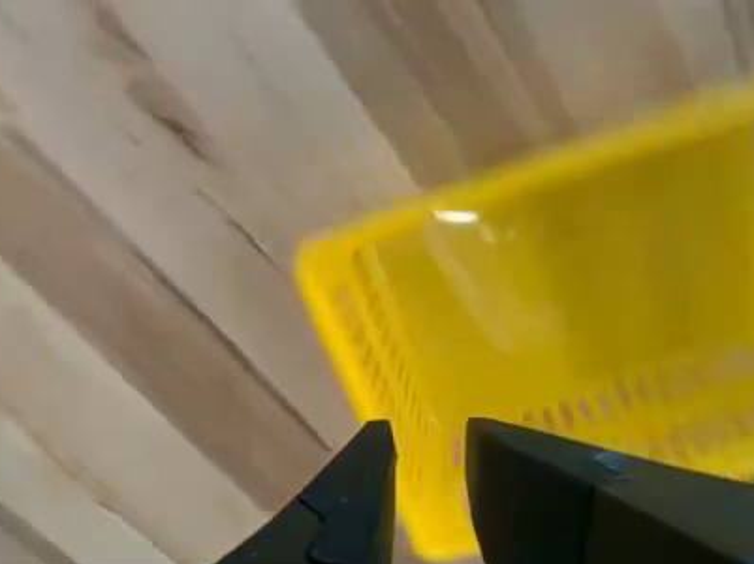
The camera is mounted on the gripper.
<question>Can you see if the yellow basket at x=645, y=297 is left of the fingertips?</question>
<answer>no</answer>
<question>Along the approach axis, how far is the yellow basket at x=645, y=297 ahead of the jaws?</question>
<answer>4.7 inches</answer>
